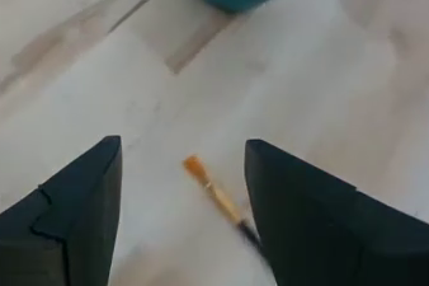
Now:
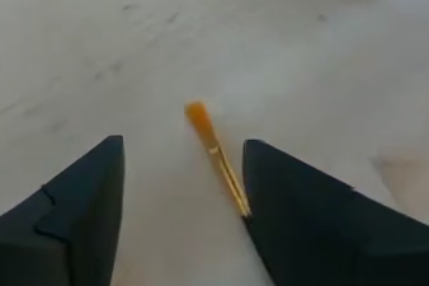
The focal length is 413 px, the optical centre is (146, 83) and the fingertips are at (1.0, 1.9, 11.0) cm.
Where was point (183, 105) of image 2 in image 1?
[181, 160]
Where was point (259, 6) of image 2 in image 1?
[207, 88]
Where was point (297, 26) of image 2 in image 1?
[232, 96]
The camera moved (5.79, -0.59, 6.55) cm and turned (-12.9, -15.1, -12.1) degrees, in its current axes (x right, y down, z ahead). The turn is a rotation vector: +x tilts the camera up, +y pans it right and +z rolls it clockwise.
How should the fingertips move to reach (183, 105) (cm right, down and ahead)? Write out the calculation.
In image 1: (181, 160)
Lens distortion: small
With the camera's turn undone = (181, 160) rotated by (12.9, 15.1, 12.1) degrees = (286, 86)
Disparity in x = 286 − 183 = 103 px
Pixels from centre = 286 − 146 = 140 px
Depth = (focal length × move right − pixels from centre × move ahead) / disparity = (413 × 5.79 − 140 × 6.55) / 103 = (2391.27 − 917) / 103 = 1474.27 / 103 = 14.3 cm
Right of the camera = (x − centre x) × depth / focal length = (183 − 146) × 14.3 / 413 = 1.3 cm
Down from the camera = (y − centre y) × depth / focal length = (105 − 83) × 14.3 / 413 = 0.8 cm
From the fingertips = (right, down, depth) − fingertips = (1.3, 0.8, 14.3) − (1.0, 1.9, 11.0) = (0.3, -1.1, 3.3) cm
Would closing now pinch that exact spot? no
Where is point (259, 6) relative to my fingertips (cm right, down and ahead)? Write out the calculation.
In image 1: (207, 88)
Lens distortion: small
With the camera's turn undone = (207, 88) rotated by (12.9, 15.1, 12.1) degrees = (335, 17)
Disparity in x = 335 − 259 = 76 px
Pixels from centre = 335 − 146 = 189 px
Depth = (focal length × move right − pixels from centre × move ahead) / disparity = (413 × 5.79 − 189 × 6.55) / 76 = (2391.27 − 1237.95) / 76 = 1153.32 / 76 = 15.2 cm
Right of the camera = (x − centre x) × depth / focal length = (259 − 146) × 15.2 / 413 = 4.2 cm
Down from the camera = (y − centre y) × depth / focal length = (6 − 83) × 15.2 / 413 = -2.8 cm
From the fingertips = (right, down, depth) − fingertips = (4.2, -2.8, 15.2) − (1.0, 1.9, 11.0) = (3.2, -4.7, 4.2) cm
Would closing now pinch that exact spot? no
